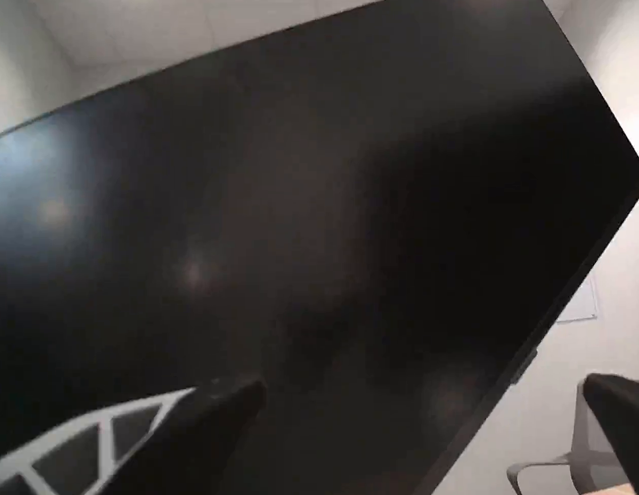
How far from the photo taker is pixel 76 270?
0.970 feet

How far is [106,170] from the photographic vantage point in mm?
317

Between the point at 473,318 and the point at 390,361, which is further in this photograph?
the point at 473,318

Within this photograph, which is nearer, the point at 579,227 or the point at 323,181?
the point at 323,181

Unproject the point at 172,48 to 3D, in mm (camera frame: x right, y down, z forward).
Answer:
(-900, -1190, 3059)

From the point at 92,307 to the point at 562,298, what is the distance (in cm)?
40.6

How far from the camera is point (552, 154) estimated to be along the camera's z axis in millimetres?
517

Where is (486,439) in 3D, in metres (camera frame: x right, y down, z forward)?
(0.865, 1.037, 2.505)

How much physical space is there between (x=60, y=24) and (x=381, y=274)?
3123 millimetres

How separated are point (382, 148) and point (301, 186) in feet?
0.283

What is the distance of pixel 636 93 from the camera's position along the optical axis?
2.026m

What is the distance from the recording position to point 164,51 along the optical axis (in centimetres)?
307.8

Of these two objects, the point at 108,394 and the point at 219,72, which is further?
the point at 219,72

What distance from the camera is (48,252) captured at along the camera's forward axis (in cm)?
29.1

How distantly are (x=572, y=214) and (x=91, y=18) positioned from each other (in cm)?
300.3

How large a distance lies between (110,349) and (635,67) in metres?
2.490

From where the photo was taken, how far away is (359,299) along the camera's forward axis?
1.197ft

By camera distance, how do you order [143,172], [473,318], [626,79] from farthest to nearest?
[626,79]
[473,318]
[143,172]

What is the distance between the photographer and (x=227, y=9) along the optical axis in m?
2.751

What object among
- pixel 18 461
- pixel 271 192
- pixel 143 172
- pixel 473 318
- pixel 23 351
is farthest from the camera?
pixel 473 318

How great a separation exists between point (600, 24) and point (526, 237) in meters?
2.466

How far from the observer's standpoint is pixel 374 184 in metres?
0.399

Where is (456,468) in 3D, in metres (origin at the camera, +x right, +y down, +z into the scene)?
(0.693, 1.172, 2.478)
